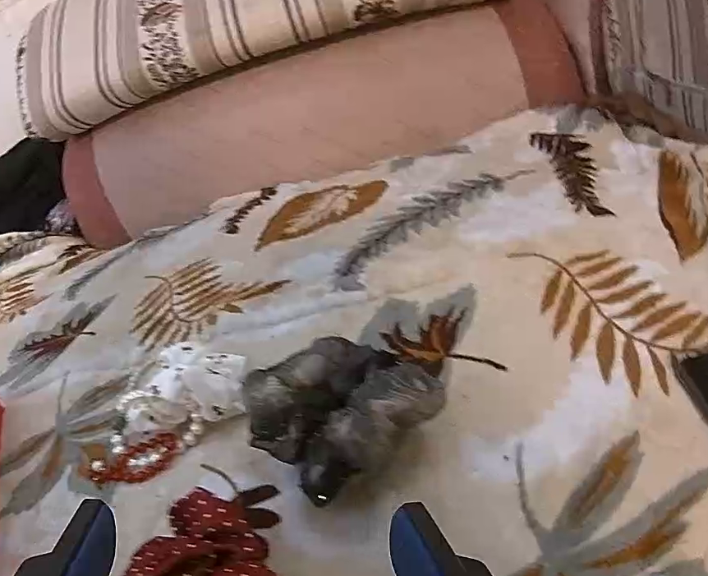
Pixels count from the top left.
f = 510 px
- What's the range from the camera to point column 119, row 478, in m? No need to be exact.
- about 0.29 metres
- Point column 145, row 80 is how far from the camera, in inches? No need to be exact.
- about 23 inches
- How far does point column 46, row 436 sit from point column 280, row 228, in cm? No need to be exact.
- about 31 centimetres
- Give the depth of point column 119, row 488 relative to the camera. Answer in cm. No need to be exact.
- about 28 centimetres
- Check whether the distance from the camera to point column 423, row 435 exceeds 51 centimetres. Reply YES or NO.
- NO
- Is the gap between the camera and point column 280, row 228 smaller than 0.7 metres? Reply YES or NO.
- YES
